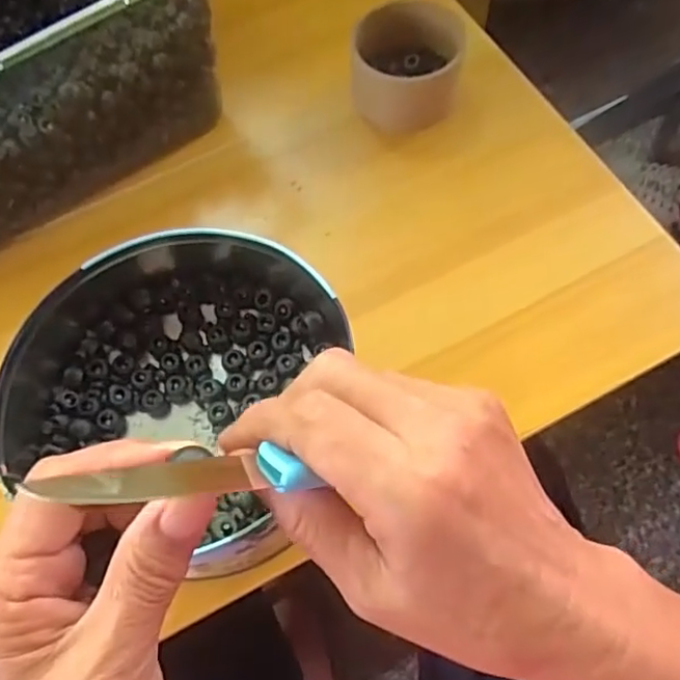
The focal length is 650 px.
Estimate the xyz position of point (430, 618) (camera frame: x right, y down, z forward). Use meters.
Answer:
(0.028, 0.085, 0.199)

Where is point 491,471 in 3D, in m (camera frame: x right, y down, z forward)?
(0.048, 0.042, 0.208)

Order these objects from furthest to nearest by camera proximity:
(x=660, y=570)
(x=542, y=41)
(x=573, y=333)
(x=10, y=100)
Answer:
(x=542, y=41) > (x=660, y=570) > (x=10, y=100) > (x=573, y=333)

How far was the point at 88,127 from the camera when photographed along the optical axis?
43.2 cm

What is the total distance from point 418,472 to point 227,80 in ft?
1.43

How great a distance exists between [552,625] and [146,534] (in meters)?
0.13

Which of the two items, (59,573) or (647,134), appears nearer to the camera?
(59,573)

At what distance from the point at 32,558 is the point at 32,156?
0.30m

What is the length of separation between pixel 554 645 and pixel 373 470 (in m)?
0.08

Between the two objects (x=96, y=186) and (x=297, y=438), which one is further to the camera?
(x=96, y=186)

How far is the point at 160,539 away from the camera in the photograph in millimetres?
200

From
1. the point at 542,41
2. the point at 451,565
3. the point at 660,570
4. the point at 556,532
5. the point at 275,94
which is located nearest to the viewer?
the point at 451,565

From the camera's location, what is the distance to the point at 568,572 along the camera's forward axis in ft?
0.70

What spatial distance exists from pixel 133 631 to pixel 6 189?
33.6cm

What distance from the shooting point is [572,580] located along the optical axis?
0.21 metres

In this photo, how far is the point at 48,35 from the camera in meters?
0.35

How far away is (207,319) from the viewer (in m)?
0.42

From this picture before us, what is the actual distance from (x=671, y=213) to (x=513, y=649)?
932 millimetres

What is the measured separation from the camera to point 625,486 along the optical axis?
2.971 ft

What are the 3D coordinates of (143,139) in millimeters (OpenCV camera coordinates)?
(-145, -148, 476)

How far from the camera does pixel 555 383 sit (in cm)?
42.3

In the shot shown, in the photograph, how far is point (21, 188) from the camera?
17.05 inches

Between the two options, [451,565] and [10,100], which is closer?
[451,565]
